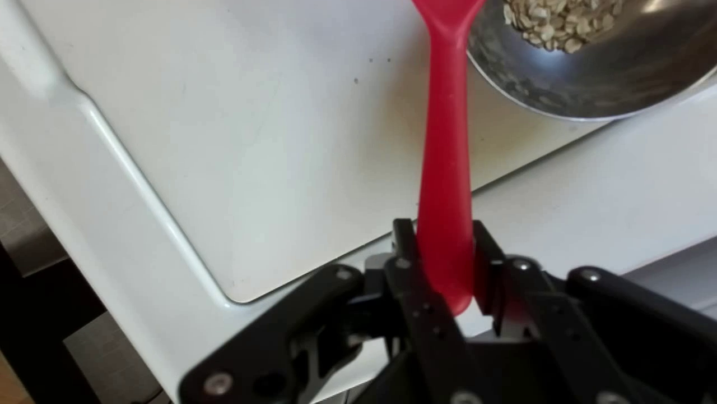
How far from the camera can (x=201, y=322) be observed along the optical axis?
29.6cm

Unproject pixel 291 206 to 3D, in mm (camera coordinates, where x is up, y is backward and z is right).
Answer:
(-2, -264, -45)

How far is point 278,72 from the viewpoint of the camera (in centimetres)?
24.1

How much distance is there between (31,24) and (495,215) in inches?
12.53

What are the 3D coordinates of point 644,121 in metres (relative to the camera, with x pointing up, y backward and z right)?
(0.045, -0.225, 0.155)

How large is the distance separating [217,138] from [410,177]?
0.404 ft

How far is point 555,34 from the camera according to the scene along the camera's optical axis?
210 millimetres

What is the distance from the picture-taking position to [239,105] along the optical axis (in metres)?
0.250

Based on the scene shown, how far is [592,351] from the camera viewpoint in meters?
0.083

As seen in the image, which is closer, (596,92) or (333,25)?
(596,92)

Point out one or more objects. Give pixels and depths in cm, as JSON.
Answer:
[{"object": "red utensil", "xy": [445, 168], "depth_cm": 15.2}]

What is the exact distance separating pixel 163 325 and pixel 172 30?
0.203m

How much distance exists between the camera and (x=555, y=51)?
21.4 centimetres

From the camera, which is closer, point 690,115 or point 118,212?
point 690,115

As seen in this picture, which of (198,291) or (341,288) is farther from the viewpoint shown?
(198,291)

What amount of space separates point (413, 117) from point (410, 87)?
1.7 cm

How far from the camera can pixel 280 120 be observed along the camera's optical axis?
249 mm

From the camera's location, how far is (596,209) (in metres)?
0.239
